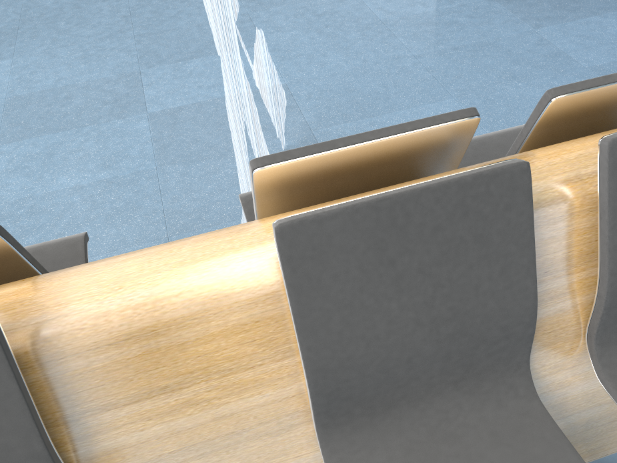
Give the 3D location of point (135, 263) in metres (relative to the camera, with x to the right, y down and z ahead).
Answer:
(-0.33, 0.06, 1.12)

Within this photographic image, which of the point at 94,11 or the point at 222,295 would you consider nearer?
the point at 222,295

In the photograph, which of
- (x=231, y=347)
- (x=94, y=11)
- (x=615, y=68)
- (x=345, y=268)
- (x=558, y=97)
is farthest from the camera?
(x=94, y=11)

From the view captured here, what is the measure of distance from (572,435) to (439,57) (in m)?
2.30

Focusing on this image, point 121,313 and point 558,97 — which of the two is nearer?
point 121,313

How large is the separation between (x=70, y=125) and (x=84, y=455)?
2244mm

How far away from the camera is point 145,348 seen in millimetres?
1102

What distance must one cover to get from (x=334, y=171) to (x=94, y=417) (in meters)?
0.67

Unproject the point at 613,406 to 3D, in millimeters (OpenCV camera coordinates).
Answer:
(758, 435, 1458)

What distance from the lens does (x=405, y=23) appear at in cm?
356

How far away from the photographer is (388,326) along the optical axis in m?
1.12

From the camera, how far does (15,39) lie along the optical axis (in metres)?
3.86

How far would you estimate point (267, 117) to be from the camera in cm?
292

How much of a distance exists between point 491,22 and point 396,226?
2.87 metres

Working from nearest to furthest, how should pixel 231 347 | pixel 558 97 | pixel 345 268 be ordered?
1. pixel 345 268
2. pixel 231 347
3. pixel 558 97

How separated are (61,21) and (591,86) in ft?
12.3

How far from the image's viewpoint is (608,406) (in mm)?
1454

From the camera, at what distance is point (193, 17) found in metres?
3.89

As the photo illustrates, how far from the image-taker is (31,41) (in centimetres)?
381

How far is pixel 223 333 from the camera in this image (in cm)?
113

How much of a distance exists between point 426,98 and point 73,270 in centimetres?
220

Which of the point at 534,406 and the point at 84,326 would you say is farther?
the point at 534,406

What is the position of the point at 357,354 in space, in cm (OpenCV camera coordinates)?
(9, 24, 113)
